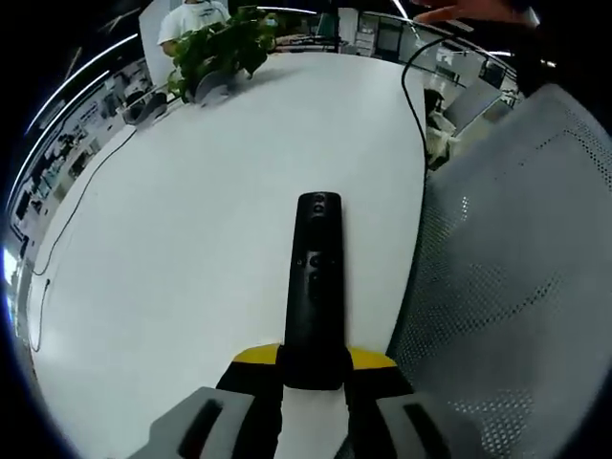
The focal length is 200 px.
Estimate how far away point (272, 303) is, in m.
0.139
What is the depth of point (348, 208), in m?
0.181
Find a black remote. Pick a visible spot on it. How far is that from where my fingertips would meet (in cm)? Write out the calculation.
Where the fingertips would meet: at (312, 323), depth ≈ 12.4 cm
Black remote: at (313, 353), depth ≈ 10.0 cm
Forward = object depth − fingertip depth = 10.0 − 12.4 = -2.4 cm
Right of the fingertips ≈ 0.1 cm
Down from the fingertips ≈ 0.9 cm
Straight-line distance = √(forward² + right² + down²) = √((-2.4)² + 0.1² + 0.9²) = 2.6 cm
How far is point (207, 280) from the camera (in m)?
0.147
